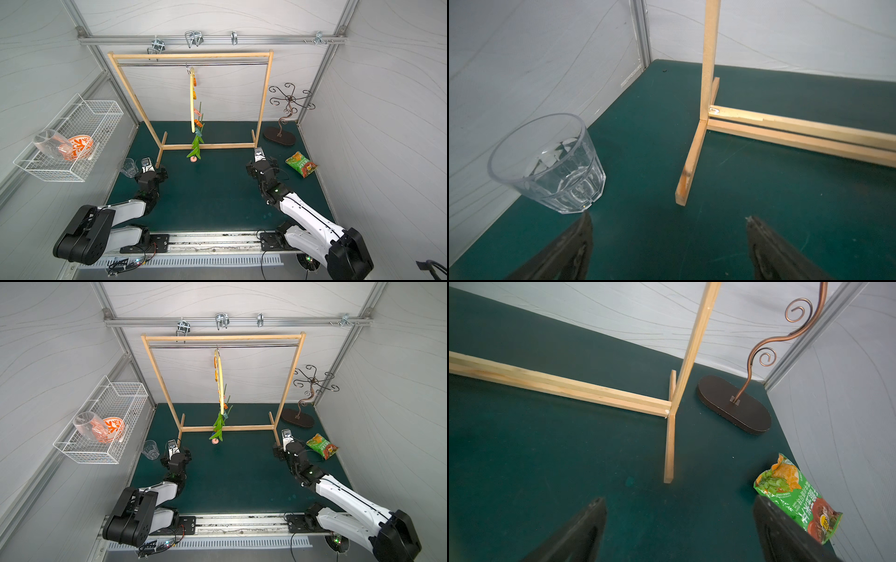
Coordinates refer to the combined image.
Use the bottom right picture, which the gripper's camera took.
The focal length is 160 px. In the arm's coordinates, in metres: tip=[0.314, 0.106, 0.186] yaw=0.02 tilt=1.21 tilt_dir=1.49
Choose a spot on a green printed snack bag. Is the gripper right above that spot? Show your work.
Green printed snack bag: pixel (797, 495)
Going straight down, the gripper lands at: (643, 542)
Error right in the image ≈ 0.266 m
Error up in the image ≈ 0.071 m
Image right, in the arm's axes = (cos(yaw), sin(yaw)) = (cos(0.02), sin(0.02)) = (1.000, 0.020)
Image up, in the arm's axes = (-sin(yaw), cos(yaw)) = (-0.020, 1.000)
Move = error right * image right + error up * image up = 0.266 * (1.000, 0.020) + 0.071 * (-0.020, 1.000) = (0.265, 0.076) m
Goal = tip + move = (0.314, 0.106) + (0.265, 0.076) = (0.579, 0.182) m
Length of the move = sqrt(0.265^2 + 0.076^2) = 0.276 m
Lined up (within 0.02 m)? 0.276 >= 0.02, so no
